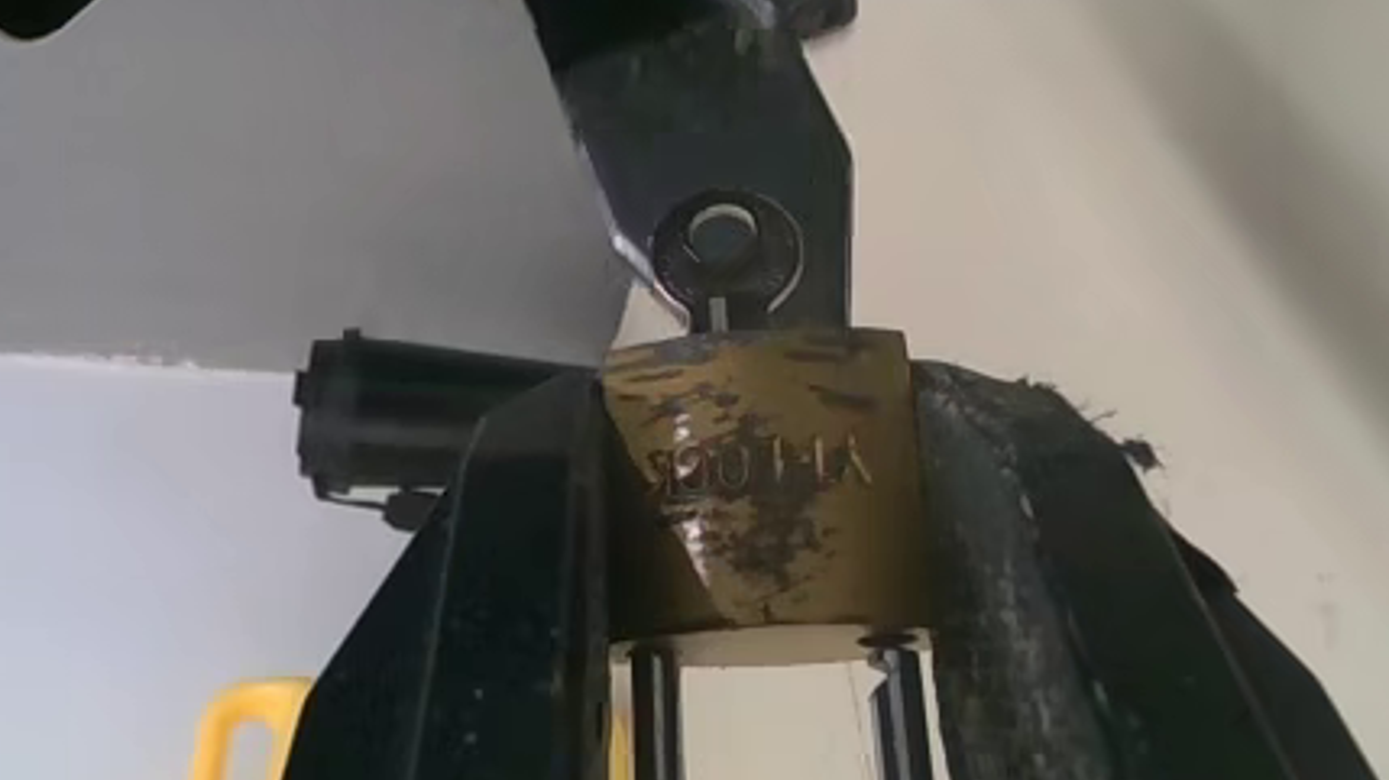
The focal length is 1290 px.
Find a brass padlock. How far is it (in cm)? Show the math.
Position in the image: (772, 548)
Opposite edges: (643, 501), (922, 490)
Size in the image = √((922 − 643)² + (501 − 490)²) = 279 px
Actual size ≈ 2.0 cm
Distance from the camera = focal length × actual size / size in the image = 1290 × 2.0 / 279 = 9.2 cm
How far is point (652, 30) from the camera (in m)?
0.11
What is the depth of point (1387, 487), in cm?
18.4
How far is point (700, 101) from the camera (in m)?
0.11
